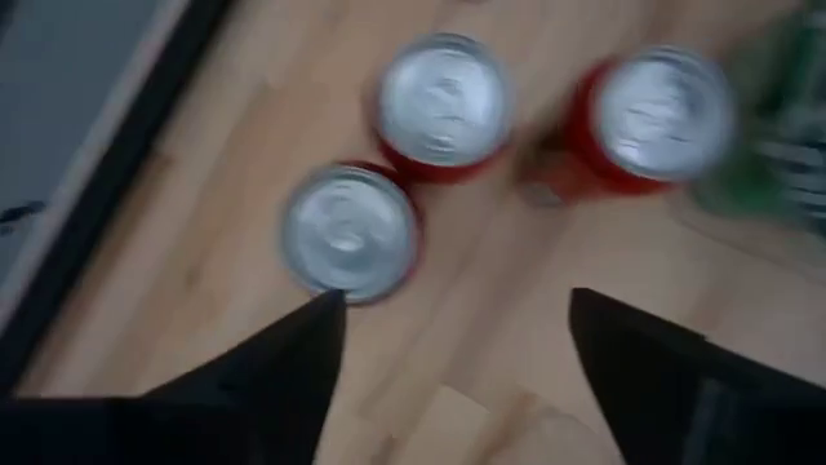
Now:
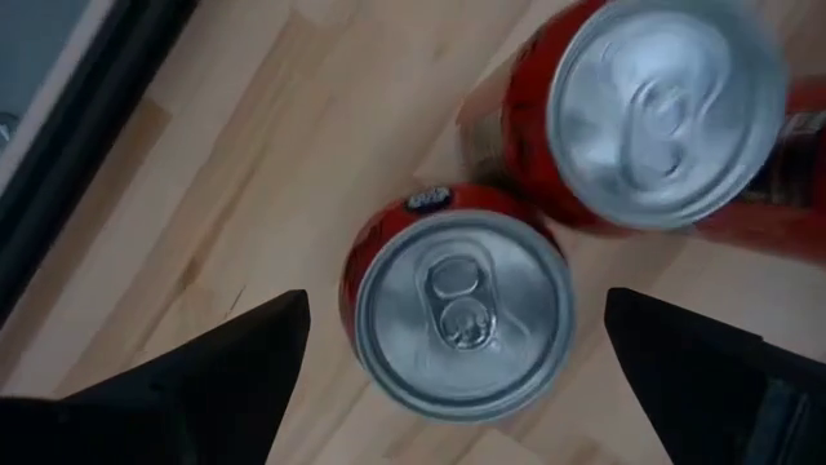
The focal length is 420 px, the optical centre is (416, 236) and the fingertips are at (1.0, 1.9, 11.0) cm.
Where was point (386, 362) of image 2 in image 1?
[303, 268]
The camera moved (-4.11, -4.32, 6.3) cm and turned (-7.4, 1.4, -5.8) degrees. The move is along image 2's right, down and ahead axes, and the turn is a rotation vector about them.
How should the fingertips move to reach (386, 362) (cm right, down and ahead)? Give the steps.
In image 1: (303, 268)
Lens distortion: small
Corrected for the turn = (303, 268) rotated by (7.4, -1.4, 5.8) degrees = (292, 202)
Shift in y = 202 - 362 = -160 px
Pixels from centre = 202 - 236 = -34 px
Depth = (focal length * move down - pixels from centre * move ahead) / shift = (420 * (-4.32) - (-34) * 6.3) / (-160) = (-1814.4 - (-214.2)) / (-160) = -1600.2 / (-160) = 10.0 cm
Right of the camera = (x - centre x) * depth / focal length = (386 - 416) * 10.0 / 420 = -0.7 cm
Down from the camera = (y - centre y) * depth / focal length = (362 - 236) * 10.0 / 420 = 3.0 cm
Offset = (right, down, depth) - fingertips = (-0.7, 3.0, 10.0) - (1.0, 1.9, 11.0) = (-1.7, 1.1, -1.0) cm
Is that point where the fingertips would close? yes
